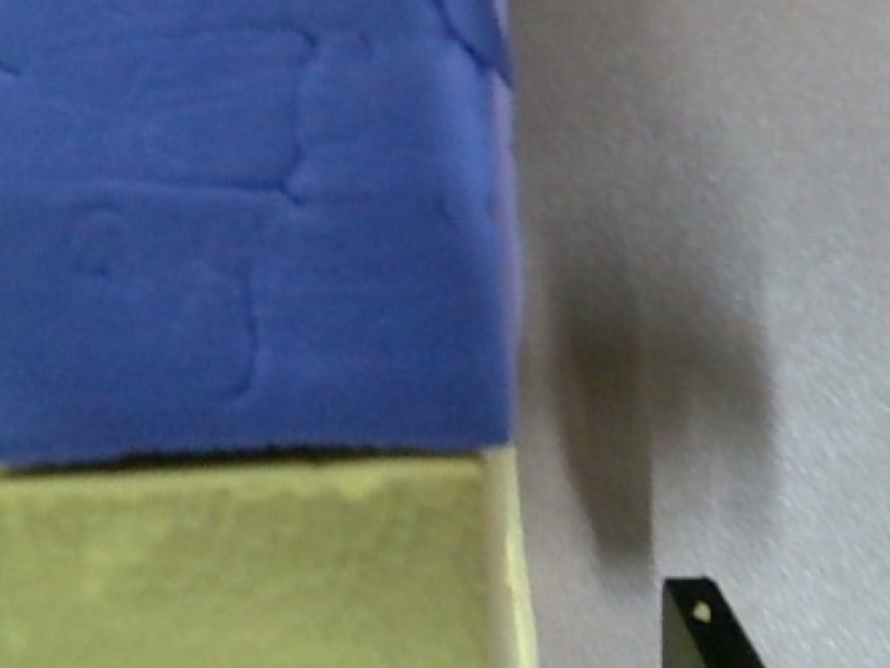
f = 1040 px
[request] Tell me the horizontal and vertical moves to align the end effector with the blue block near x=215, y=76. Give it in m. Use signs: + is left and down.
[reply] (0.011, -0.080)
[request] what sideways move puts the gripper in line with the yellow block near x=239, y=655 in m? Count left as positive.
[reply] 0.009
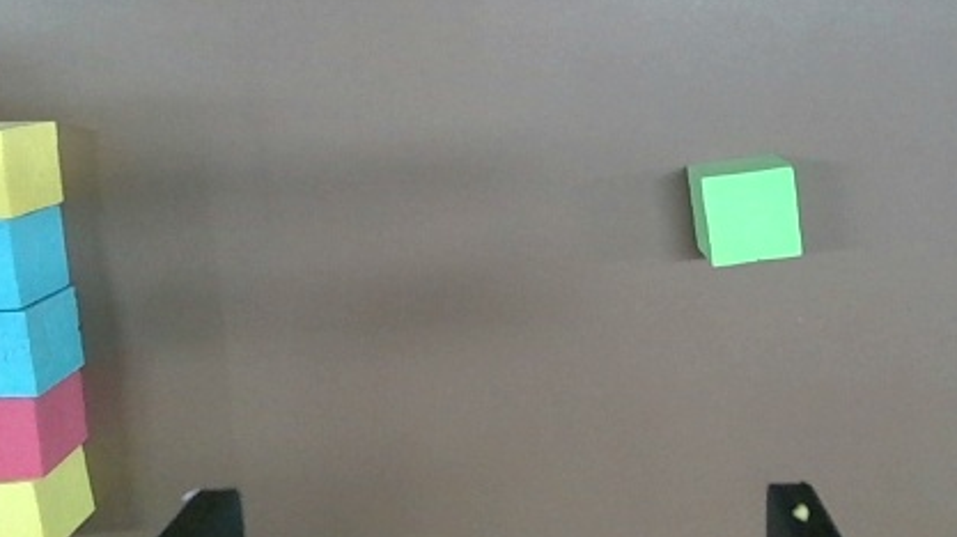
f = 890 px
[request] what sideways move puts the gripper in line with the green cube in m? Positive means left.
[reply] -0.125
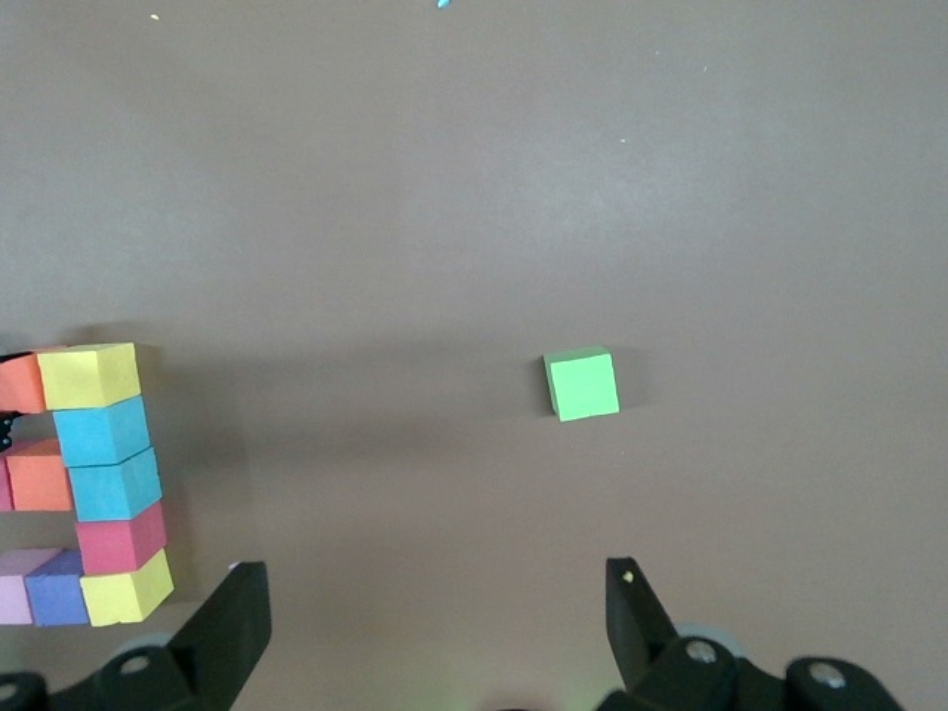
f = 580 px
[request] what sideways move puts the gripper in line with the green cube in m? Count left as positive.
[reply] -0.114
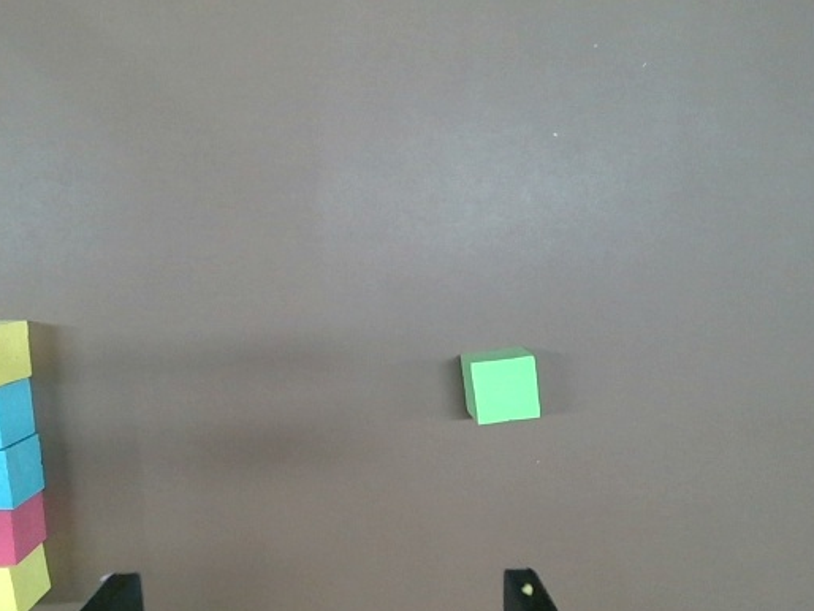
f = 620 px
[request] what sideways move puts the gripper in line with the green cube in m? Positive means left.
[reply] -0.139
